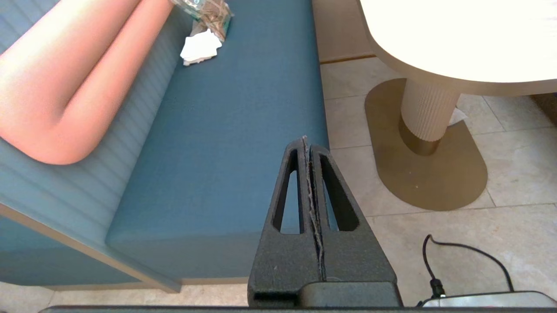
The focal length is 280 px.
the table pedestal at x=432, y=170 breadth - 40.7 centimeters
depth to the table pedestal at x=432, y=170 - 107.7 centimeters
